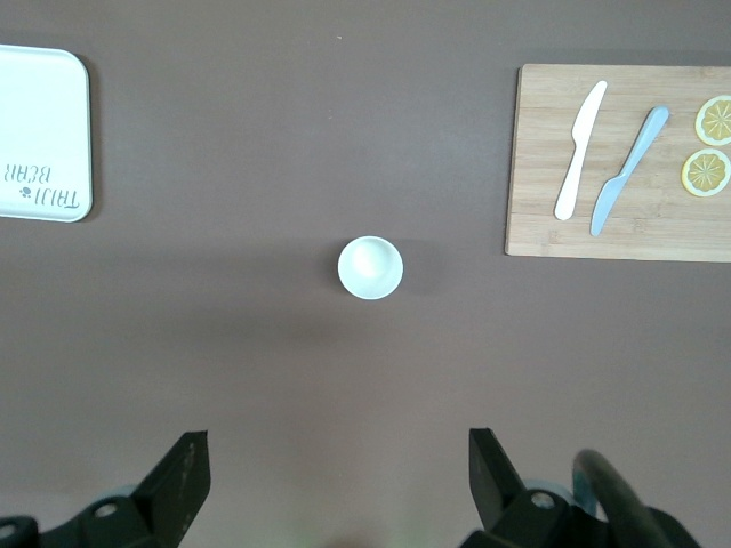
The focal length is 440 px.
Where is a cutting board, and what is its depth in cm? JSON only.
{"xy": [658, 222], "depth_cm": 57.6}
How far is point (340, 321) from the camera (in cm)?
62.2
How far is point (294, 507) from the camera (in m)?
0.675
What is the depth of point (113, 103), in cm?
57.9
